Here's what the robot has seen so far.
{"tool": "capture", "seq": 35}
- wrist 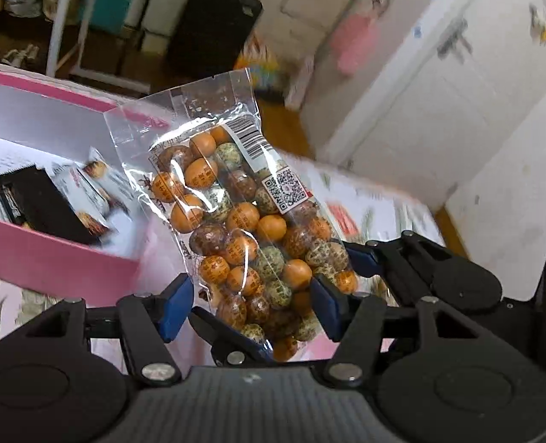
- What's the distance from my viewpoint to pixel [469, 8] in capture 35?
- 39 inches
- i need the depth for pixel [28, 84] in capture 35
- 11 inches
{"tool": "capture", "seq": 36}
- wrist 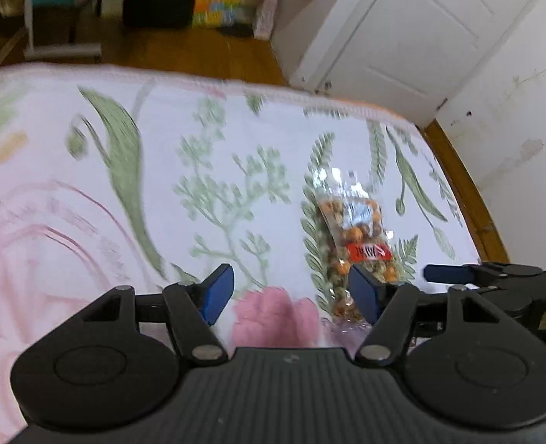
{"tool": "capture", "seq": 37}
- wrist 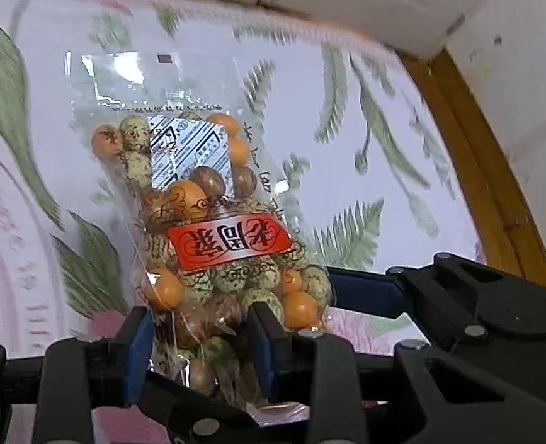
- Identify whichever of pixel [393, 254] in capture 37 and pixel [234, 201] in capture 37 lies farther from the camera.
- pixel [393, 254] in capture 37
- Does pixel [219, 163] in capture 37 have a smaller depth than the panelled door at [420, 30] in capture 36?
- yes
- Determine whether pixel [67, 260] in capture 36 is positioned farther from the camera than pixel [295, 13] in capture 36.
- no
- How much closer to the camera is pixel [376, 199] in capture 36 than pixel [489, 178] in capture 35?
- 51 inches
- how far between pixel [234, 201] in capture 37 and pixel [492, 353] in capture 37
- 4 inches
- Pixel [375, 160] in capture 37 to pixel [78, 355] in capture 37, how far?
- 18 inches
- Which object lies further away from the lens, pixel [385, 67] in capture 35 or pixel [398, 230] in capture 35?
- pixel [385, 67] in capture 35
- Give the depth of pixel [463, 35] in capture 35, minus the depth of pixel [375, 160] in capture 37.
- 23 inches
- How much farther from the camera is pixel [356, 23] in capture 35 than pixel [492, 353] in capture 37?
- 49 inches
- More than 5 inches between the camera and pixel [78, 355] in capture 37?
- no
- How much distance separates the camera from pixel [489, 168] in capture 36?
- 50 inches
